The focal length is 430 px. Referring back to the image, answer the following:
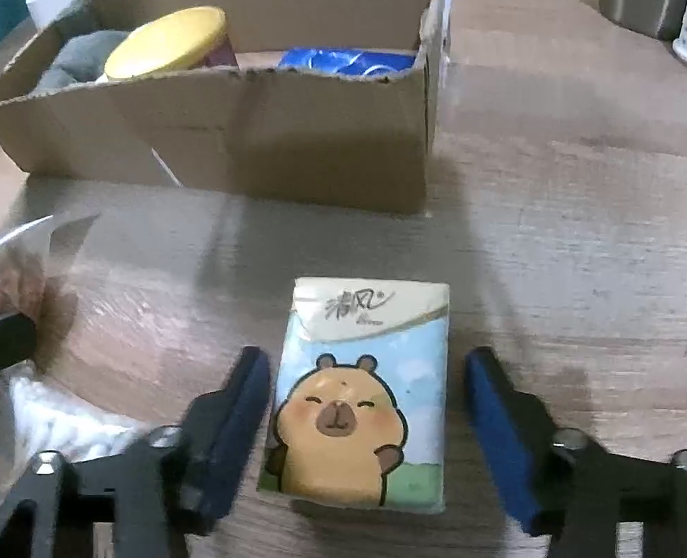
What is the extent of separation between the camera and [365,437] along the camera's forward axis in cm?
9.9

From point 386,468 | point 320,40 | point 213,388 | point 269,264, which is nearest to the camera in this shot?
point 386,468

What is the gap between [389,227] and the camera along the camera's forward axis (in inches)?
6.34

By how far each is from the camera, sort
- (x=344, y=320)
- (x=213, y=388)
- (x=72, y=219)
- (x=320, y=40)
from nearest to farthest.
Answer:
(x=344, y=320), (x=213, y=388), (x=72, y=219), (x=320, y=40)

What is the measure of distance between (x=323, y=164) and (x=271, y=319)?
5.7cm

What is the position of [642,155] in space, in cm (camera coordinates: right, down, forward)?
(13.8, -5.5, 15.8)

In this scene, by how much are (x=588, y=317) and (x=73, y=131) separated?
0.226 meters

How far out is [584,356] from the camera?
0.123 m

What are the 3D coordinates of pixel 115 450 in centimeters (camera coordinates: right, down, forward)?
(-6.6, 5.0, 10.5)

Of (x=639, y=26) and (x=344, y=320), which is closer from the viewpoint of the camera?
(x=344, y=320)

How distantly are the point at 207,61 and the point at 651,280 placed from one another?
0.187 metres

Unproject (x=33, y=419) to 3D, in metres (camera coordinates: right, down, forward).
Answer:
(-0.101, 0.048, 0.108)

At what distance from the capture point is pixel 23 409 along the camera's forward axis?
0.363ft

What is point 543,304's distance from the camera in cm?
13.4

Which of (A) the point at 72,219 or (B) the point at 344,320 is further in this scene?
(A) the point at 72,219

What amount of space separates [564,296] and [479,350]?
0.046m

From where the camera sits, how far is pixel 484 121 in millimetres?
183

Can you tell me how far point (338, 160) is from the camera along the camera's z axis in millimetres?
144

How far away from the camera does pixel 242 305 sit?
154 mm

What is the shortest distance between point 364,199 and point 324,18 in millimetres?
124

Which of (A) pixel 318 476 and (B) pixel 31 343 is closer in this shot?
(A) pixel 318 476

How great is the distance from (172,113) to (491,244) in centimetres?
12.5

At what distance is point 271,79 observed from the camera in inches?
4.55
